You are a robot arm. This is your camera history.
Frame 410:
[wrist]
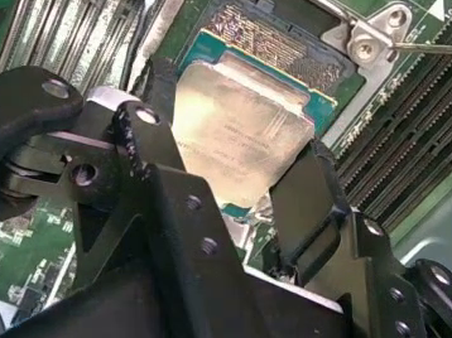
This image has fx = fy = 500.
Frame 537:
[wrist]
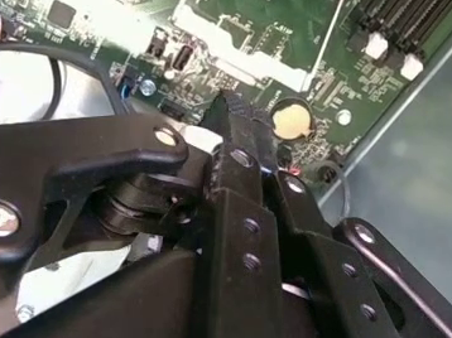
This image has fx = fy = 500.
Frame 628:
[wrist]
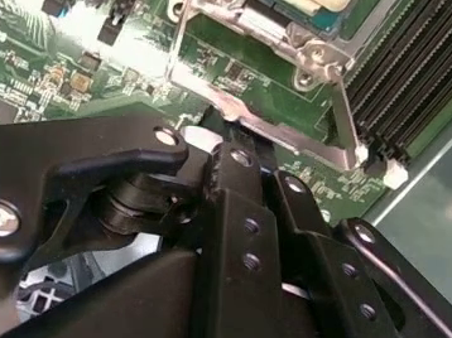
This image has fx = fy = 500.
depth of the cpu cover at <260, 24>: 18 cm
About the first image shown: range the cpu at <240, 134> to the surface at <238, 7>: 4 cm
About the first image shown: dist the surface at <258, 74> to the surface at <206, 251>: 7 cm
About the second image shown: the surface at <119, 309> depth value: 7 cm
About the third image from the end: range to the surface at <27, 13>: 15 cm
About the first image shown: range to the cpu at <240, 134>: 14 cm
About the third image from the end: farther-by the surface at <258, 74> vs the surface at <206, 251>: 6 cm
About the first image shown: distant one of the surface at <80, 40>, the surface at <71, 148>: The surface at <80, 40>
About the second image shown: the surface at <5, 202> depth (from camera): 7 cm
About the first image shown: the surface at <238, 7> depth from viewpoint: 15 cm
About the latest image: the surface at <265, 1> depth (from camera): 18 cm
